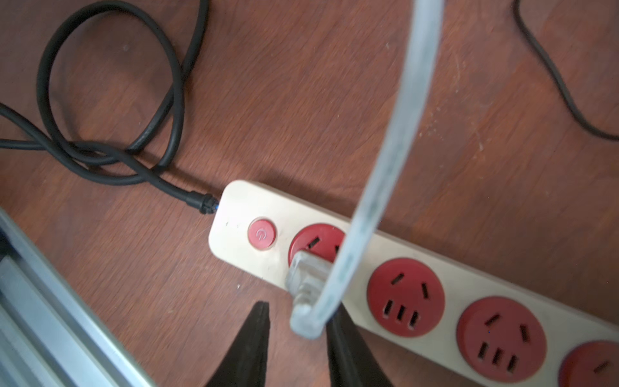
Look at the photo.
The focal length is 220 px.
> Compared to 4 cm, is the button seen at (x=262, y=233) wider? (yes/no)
no
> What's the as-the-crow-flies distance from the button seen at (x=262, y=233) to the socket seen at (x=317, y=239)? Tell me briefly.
Approximately 3.1 cm.
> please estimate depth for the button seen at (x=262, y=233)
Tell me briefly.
Roughly 12.4 cm from the viewpoint.
